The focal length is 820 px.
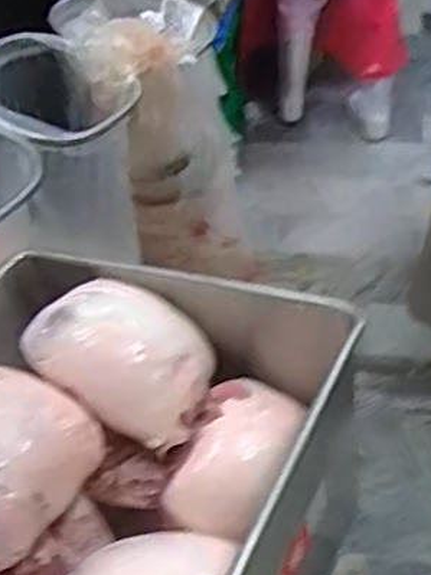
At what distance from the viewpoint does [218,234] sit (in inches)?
86.79

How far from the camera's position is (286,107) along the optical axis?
289.7 centimetres

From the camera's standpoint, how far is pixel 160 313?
131.2 centimetres

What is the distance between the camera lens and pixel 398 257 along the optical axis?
229.5cm

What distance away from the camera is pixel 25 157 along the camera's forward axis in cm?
147.4

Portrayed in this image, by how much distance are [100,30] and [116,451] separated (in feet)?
2.861

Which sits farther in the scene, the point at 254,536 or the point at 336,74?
the point at 336,74

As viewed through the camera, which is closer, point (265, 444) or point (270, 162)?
point (265, 444)

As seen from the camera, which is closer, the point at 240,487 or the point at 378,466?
the point at 240,487

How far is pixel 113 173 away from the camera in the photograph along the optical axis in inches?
60.04

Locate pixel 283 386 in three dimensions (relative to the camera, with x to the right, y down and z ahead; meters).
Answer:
(0.111, 0.166, 1.342)

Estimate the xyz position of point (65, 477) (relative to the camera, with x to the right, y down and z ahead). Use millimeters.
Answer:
(-209, 265, 1107)

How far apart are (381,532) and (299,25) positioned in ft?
5.474

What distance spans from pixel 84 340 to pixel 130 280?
177 millimetres

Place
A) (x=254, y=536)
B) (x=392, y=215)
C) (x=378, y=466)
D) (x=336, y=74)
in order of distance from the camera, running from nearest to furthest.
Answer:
(x=254, y=536), (x=378, y=466), (x=392, y=215), (x=336, y=74)

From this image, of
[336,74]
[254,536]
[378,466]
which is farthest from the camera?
[336,74]

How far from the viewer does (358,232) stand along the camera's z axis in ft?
8.414

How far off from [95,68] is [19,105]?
0.557 ft

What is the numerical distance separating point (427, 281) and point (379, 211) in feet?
2.148

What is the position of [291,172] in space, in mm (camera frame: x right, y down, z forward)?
(251, -372, 2786)

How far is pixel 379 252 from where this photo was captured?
2341 mm

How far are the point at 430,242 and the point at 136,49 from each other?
2.460 feet

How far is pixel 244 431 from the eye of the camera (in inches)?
49.66
